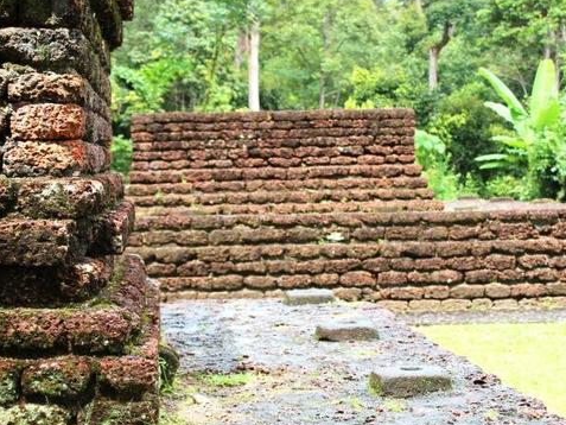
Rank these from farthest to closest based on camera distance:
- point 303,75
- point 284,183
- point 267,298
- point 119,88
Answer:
point 303,75 → point 119,88 → point 284,183 → point 267,298

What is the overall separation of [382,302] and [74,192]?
6.61m

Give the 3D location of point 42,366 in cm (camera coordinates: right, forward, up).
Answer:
(-94, 359, -60)

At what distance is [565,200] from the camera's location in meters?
15.8

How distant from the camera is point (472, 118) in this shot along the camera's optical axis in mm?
25400

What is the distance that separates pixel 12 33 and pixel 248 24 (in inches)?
917

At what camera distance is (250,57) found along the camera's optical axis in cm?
2777

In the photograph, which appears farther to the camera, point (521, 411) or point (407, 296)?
point (407, 296)

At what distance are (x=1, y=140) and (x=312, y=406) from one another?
1.83 metres

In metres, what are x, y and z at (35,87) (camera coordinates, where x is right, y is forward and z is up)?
(-1.02, 3.83, 0.52)

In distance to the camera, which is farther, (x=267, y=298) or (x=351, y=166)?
(x=351, y=166)

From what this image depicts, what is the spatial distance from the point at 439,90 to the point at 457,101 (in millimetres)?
3818

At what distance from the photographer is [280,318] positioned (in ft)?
23.5

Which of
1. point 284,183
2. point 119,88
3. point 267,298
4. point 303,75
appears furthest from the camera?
point 303,75

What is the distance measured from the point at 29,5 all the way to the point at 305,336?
319cm

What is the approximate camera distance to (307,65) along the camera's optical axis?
3400 cm

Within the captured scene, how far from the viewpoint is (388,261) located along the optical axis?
9995 millimetres

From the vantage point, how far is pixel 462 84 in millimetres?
31918

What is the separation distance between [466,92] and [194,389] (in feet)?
77.8

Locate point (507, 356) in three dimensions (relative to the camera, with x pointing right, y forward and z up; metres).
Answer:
(1.86, 7.68, -1.20)

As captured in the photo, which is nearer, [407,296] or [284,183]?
[407,296]

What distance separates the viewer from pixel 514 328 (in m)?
9.14

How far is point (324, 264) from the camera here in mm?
9938
